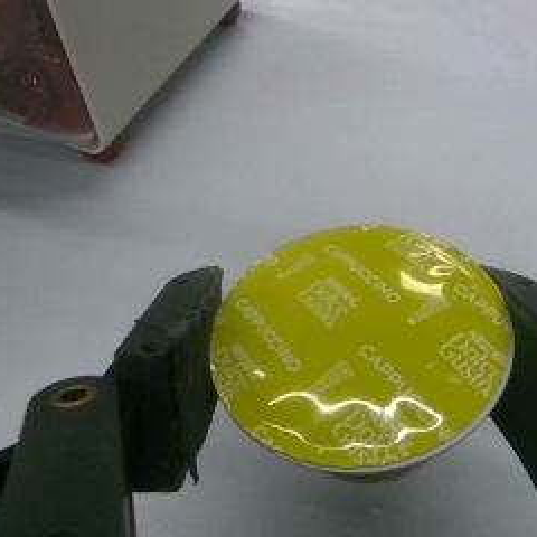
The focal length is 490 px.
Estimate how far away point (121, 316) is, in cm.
16.5
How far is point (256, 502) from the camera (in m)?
0.133
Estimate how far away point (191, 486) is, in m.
0.135
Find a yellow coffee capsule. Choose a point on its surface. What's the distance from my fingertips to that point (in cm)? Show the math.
Where the fingertips would meet: at (339, 296), depth ≈ 11.2 cm
Yellow coffee capsule: at (363, 345), depth ≈ 7.9 cm
Ahead = object depth − fingertip depth = 7.9 − 11.2 = -3.3 cm
Right of the fingertips ≈ 0.1 cm
Down from the fingertips ≈ 0.6 cm
Distance = √(ahead² + right² + down²) = √((-3.3)² + 0.1² + 0.6²) = 3.4 cm
